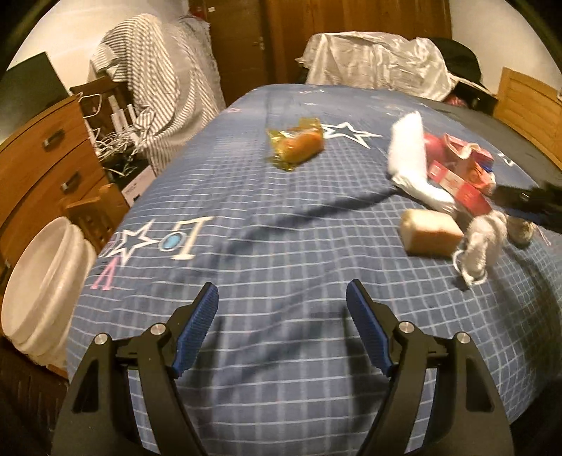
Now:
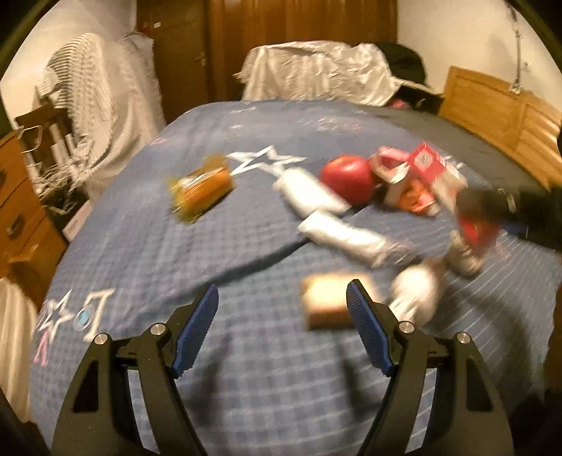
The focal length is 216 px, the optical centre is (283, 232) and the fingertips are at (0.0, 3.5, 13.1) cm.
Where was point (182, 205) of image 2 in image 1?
[284, 153]
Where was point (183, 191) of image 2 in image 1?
[285, 141]
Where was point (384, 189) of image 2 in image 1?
[452, 166]
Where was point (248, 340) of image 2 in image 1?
[358, 258]
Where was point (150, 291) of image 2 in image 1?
[256, 217]
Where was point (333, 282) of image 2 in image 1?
[431, 216]
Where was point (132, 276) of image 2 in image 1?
[234, 206]
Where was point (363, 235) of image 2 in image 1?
[442, 193]
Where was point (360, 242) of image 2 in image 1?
[440, 199]
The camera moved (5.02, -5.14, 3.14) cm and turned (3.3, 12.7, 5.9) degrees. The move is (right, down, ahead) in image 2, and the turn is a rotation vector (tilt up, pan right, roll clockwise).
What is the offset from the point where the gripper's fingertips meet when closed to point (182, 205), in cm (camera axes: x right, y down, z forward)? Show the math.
Match in image 1: (284, 153)
Lens distortion: too large to triangulate
Depth by eye ≈ 23.8 cm
Right of the camera ≈ -12.2 cm
Down from the camera ≈ -3.2 cm
From the fingertips = (right, down, depth) − fingertips = (-12.2, -3.2, 23.8) − (0.0, 3.5, 13.1) = (-12.2, -6.7, 10.7) cm
Is that point where the fingertips would close? no
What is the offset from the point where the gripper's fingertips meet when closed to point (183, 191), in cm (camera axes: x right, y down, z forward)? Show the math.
Match in image 1: (285, 141)
Lens distortion: too large to triangulate
Depth by eye ≈ 23.8 cm
Right of the camera ≈ -12.1 cm
Down from the camera ≈ -5.0 cm
From the fingertips = (right, down, depth) − fingertips = (-12.1, -5.0, 23.8) − (0.0, 3.5, 13.1) = (-12.1, -8.5, 10.7) cm
Is that point where the fingertips would close? no
